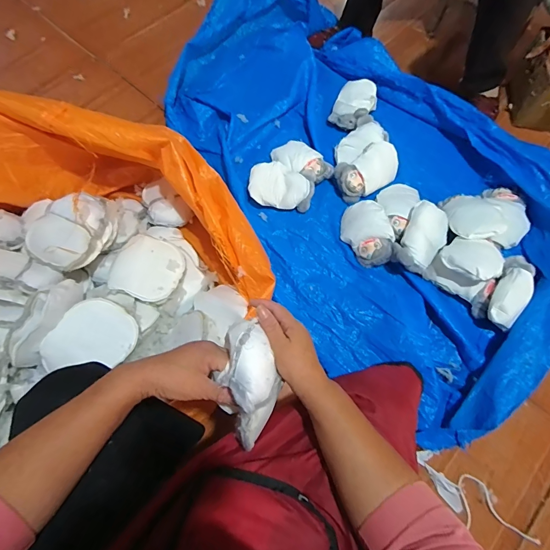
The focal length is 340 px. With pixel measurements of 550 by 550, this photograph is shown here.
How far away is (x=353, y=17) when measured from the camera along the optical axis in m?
1.074

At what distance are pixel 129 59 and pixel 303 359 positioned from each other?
4.315 ft

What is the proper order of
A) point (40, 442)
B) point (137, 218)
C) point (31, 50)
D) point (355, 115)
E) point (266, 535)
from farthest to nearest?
point (31, 50), point (355, 115), point (137, 218), point (266, 535), point (40, 442)

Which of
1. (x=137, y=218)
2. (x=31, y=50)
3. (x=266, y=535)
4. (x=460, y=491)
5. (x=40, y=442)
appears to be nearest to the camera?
(x=40, y=442)

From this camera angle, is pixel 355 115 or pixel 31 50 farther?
pixel 31 50

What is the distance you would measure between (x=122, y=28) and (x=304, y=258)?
1154mm

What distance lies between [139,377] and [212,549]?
8.11 inches

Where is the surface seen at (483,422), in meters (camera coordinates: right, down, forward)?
(0.391, 0.276, 0.663)

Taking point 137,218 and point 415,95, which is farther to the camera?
point 415,95

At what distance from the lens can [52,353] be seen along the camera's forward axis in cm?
64.5

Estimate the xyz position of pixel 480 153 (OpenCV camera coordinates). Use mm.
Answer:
(573, -340, 961)

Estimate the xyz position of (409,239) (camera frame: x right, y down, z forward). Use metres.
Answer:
(0.323, -0.087, 0.831)

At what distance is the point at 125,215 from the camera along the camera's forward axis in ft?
2.836

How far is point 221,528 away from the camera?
398 millimetres

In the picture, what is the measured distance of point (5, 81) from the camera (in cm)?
116.5

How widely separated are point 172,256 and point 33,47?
1119 mm

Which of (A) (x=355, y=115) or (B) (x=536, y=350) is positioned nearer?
(B) (x=536, y=350)

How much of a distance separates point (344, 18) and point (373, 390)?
115.7 centimetres

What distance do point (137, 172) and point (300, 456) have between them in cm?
83.9

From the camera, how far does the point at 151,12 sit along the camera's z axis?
1264mm

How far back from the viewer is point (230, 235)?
73.5cm

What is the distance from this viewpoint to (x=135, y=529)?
1.296 ft

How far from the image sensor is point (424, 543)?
0.337 metres
